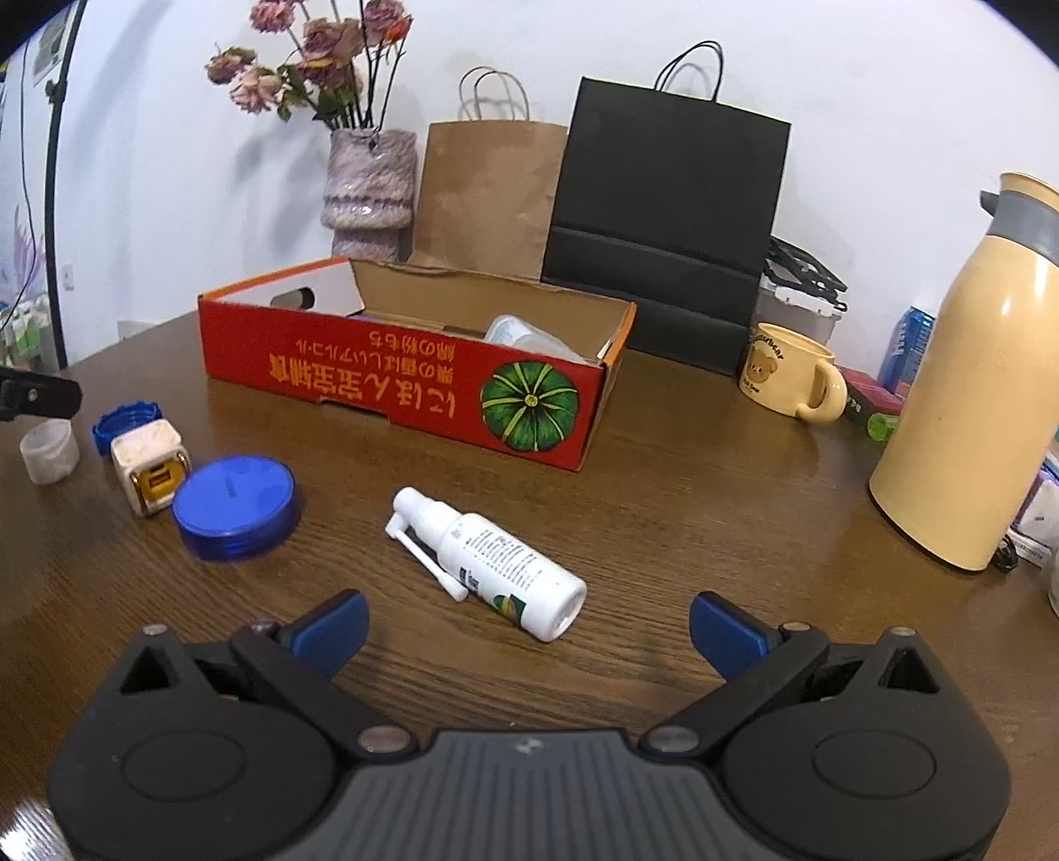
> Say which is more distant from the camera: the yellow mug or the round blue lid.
The yellow mug
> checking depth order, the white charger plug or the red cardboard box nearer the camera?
The white charger plug
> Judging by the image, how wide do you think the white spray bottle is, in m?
0.036 m
